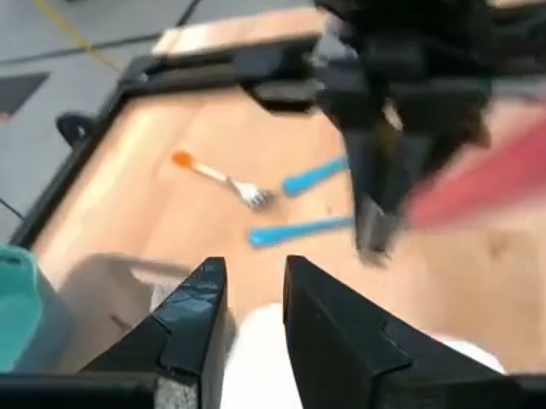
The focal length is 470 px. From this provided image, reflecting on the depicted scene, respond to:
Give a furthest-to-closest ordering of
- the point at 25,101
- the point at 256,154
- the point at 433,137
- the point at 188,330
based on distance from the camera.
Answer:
the point at 25,101 > the point at 256,154 > the point at 433,137 > the point at 188,330

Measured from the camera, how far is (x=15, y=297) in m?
0.454

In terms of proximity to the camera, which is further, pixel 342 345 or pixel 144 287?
pixel 144 287

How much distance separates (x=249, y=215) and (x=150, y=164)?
0.168 m

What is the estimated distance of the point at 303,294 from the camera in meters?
0.087

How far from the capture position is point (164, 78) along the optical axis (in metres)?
0.636

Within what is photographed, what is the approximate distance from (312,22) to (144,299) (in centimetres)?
43.6

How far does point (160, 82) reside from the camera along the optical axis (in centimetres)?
63.0

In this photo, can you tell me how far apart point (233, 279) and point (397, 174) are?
221 mm

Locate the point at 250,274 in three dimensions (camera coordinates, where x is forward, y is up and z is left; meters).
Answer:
(0.405, -0.061, 0.020)

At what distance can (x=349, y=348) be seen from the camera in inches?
2.66

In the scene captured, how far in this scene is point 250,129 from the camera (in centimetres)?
53.3

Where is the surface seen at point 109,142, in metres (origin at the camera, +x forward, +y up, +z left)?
(0.604, 0.083, 0.219)

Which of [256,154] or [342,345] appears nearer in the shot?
[342,345]

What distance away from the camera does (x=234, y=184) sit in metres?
0.478

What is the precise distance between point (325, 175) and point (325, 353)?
38.3 cm

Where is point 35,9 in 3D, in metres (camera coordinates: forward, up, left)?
(3.935, 1.775, 2.145)

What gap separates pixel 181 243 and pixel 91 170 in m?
0.209

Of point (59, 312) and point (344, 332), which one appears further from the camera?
point (59, 312)

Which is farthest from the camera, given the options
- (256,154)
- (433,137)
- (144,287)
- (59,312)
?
(256,154)

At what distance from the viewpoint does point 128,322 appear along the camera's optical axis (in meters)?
0.384

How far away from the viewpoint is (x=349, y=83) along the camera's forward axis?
22.5cm
